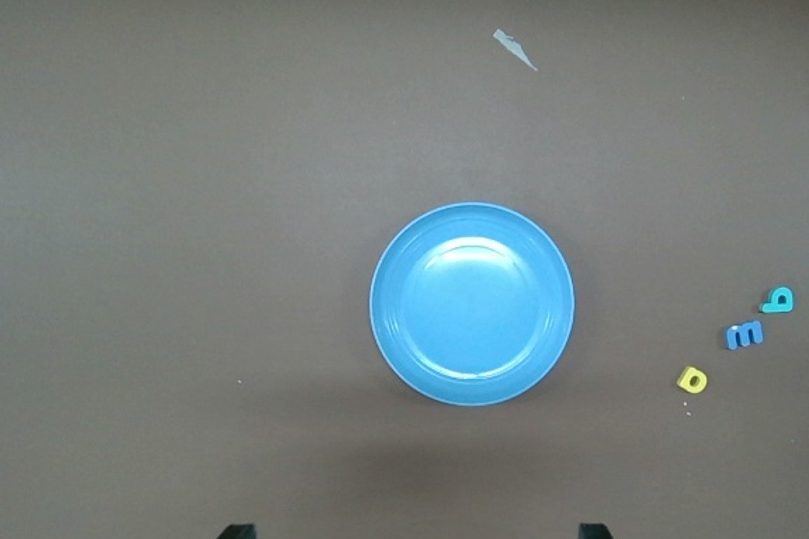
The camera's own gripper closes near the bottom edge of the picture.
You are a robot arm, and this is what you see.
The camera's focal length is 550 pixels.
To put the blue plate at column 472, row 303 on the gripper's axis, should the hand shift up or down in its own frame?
Up.

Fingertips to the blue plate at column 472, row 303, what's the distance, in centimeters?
Roughly 39.1 cm.

